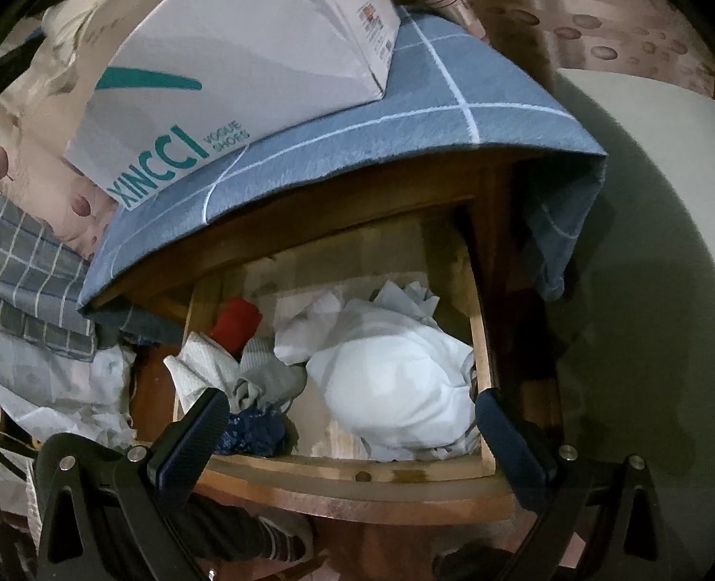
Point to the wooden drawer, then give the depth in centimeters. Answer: (354, 477), 19.7 centimeters
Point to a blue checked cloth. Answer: (401, 121)
